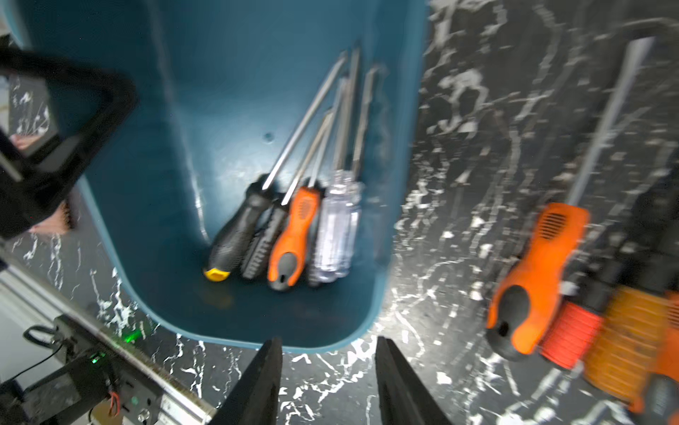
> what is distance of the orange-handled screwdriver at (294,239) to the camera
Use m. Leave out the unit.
0.189
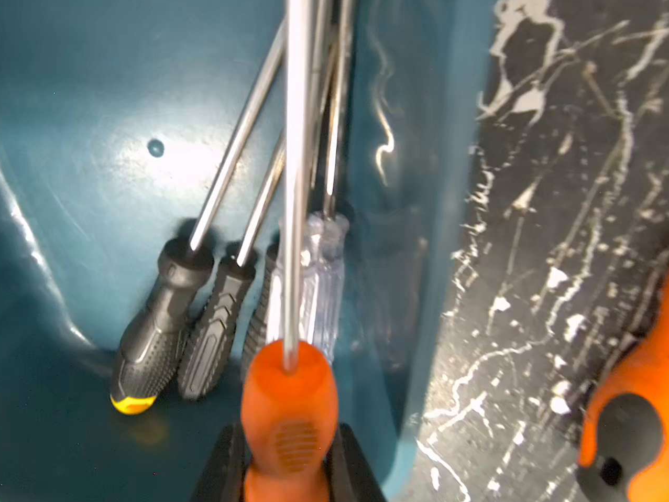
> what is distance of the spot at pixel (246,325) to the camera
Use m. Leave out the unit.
0.159
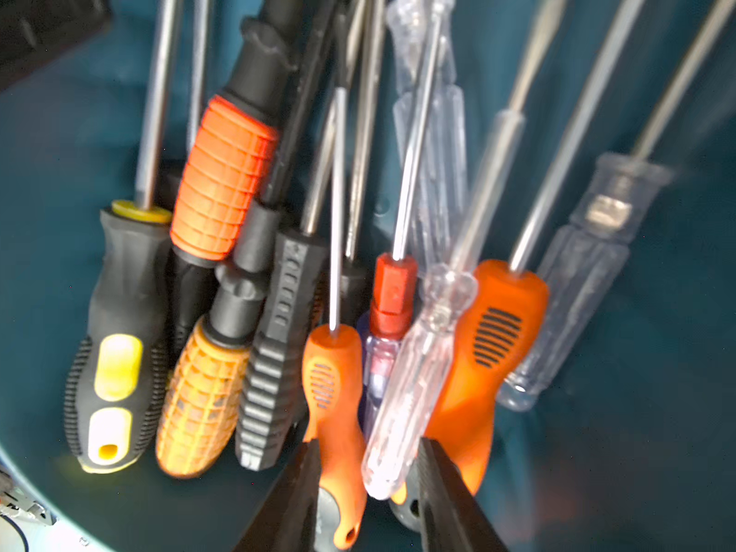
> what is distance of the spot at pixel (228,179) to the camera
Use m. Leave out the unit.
0.078
